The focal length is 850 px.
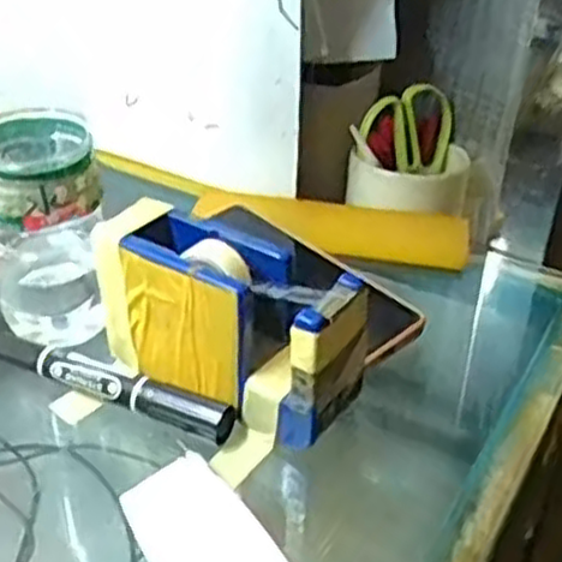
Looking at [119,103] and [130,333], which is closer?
[130,333]

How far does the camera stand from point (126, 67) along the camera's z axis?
0.62 meters

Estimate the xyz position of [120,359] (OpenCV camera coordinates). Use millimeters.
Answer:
(-87, 42, 452)

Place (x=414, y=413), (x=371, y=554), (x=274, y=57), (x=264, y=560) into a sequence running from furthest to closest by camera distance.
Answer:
1. (x=414, y=413)
2. (x=371, y=554)
3. (x=274, y=57)
4. (x=264, y=560)

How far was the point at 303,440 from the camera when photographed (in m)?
0.40

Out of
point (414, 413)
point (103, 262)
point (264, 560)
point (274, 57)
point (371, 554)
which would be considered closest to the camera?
point (264, 560)

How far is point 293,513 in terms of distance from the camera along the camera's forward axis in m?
0.43

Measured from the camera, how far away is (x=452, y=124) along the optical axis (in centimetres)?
63.7

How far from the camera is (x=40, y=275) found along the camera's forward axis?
48.1 cm

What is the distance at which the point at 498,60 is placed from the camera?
58.8 cm

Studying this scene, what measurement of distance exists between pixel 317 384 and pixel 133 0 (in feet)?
1.10

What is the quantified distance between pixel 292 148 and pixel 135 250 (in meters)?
0.20

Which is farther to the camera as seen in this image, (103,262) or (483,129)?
(483,129)

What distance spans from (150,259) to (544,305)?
271 mm

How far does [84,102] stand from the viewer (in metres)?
0.66

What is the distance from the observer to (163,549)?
0.35 meters

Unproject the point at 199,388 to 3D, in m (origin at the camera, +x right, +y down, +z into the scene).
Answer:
(-0.041, 0.054, 0.424)

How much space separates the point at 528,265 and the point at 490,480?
0.19m

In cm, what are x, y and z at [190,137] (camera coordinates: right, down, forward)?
(-6.7, -10.6, 62.6)

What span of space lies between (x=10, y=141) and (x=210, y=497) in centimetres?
22.8

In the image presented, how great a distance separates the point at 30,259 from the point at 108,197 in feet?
0.73

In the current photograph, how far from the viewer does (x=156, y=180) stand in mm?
652

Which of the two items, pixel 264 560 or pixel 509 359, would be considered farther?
pixel 509 359
